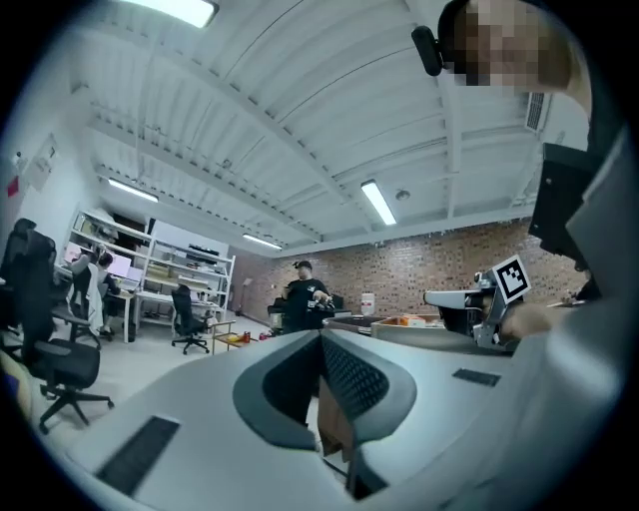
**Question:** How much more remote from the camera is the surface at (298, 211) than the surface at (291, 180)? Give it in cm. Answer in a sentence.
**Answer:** The surface at (298, 211) is farther from the camera than the surface at (291, 180) by 106 cm.

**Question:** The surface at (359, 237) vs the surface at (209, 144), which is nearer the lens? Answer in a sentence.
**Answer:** Comparing the surface at (359, 237) and the surface at (209, 144), the smaller distance from the camera belongs to the surface at (209, 144).

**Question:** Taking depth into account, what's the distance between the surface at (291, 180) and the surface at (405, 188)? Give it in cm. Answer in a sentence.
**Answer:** Measured point to point, the surface at (291, 180) and the surface at (405, 188) are 230 cm apart.

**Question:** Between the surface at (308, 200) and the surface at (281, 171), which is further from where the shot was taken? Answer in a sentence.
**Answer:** Out of the surface at (281, 171) and the surface at (308, 200), the one further from the camera is the surface at (308, 200).

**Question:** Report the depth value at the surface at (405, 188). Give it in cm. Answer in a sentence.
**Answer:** In this image, the depth of the surface at (405, 188) is roughly 255 cm.

